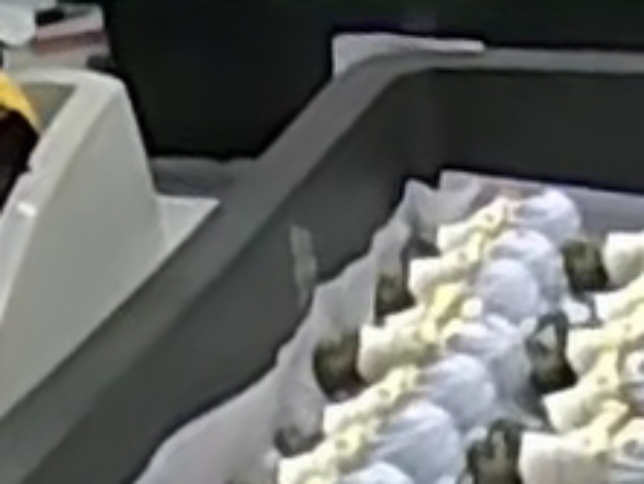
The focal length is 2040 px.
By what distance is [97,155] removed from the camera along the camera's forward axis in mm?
787

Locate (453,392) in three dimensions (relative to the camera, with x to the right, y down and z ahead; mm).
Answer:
(37, 43, 580)

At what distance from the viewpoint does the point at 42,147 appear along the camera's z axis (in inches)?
30.33

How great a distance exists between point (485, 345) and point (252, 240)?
7.5 centimetres

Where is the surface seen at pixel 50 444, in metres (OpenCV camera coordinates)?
(-0.064, 0.048, 0.488)

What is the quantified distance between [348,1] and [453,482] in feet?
1.602

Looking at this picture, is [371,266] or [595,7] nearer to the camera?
[371,266]

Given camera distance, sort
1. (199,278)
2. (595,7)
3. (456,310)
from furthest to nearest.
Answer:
(595,7) > (456,310) > (199,278)

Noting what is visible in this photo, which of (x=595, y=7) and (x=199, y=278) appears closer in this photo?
(x=199, y=278)

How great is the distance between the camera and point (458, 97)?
0.724 m

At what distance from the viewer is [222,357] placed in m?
0.565

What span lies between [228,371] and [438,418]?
0.059 metres

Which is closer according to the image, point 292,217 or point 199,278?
point 199,278

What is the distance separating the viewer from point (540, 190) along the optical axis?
28.13 inches

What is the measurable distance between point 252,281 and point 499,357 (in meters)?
0.077

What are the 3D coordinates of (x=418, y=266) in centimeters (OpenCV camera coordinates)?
(3.2, 0.8, 68.5)

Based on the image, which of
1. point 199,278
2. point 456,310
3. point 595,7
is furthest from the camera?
point 595,7

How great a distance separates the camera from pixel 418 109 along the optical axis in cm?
71.7

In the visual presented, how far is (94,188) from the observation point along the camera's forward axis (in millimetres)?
776

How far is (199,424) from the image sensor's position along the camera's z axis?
0.548 m

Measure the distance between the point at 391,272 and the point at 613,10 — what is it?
1.010 ft

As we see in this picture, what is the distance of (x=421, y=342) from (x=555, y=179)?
0.137 m

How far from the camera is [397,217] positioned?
2.370 ft
